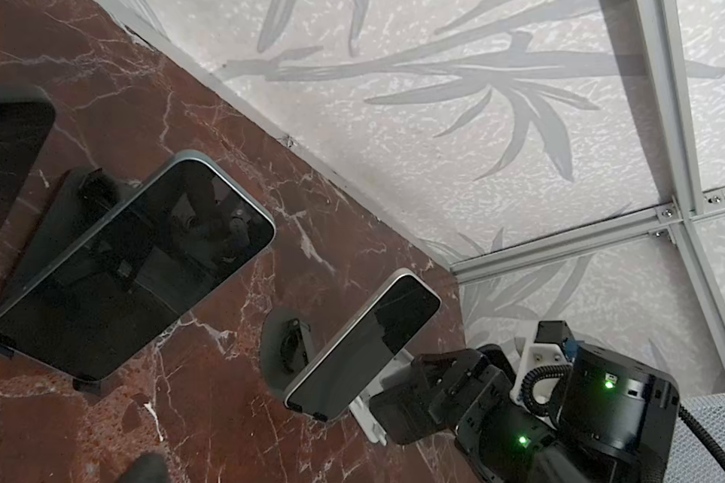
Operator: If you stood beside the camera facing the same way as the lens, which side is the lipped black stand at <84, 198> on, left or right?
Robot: left
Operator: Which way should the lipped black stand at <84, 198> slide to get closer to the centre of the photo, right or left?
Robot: right
